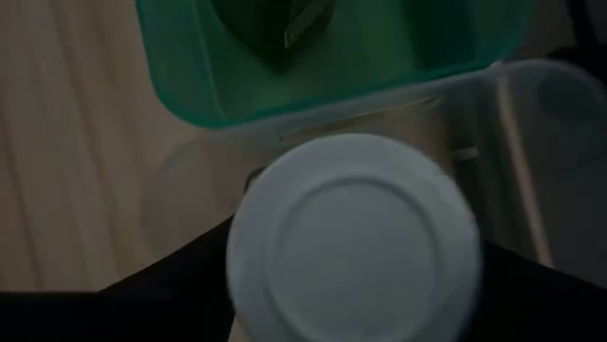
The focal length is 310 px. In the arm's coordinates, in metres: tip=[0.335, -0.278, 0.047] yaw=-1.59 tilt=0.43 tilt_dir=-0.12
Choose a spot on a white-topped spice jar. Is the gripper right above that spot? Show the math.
White-topped spice jar: at (353, 237)
Going straight down, the gripper lands at: (335, 225)
Offset right in the picture ≈ -0.003 m
Offset up in the picture ≈ 0.002 m
Picture right, in the arm's axes = (cos(yaw), sin(yaw)) = (cos(-1.59), sin(-1.59)) = (-0.019, -1.000)
Picture up, in the arm's axes = (-sin(yaw), cos(yaw)) = (1.000, -0.019)
Move = offset right * picture right + offset up * picture up = -0.003 * (-0.019, -1.000) + 0.002 * (1.000, -0.019) = (0.002, 0.003) m
Goal = tip + move = (0.335, -0.278) + (0.002, 0.003) = (0.337, -0.275) m
Distance to move = sqrt(0.002^2 + 0.003^2) = 0.004 m
Lined up (within 0.02 m)? 0.004 < 0.02, so yes
